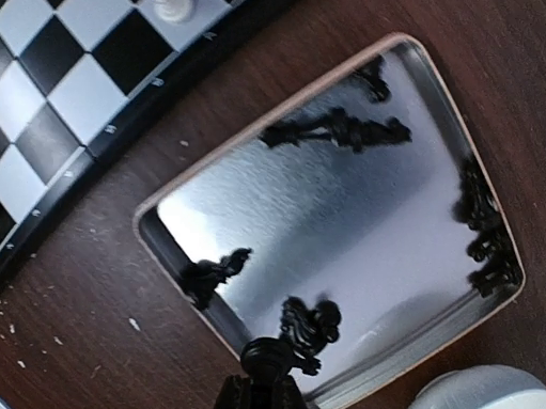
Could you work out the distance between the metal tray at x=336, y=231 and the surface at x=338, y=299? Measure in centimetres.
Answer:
4.1 cm
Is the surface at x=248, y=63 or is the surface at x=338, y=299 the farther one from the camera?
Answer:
the surface at x=338, y=299
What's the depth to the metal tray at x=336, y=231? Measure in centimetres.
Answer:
18.7 cm
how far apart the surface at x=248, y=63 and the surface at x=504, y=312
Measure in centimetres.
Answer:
22.4 cm
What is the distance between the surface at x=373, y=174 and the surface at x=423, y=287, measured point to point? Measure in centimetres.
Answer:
7.6 cm
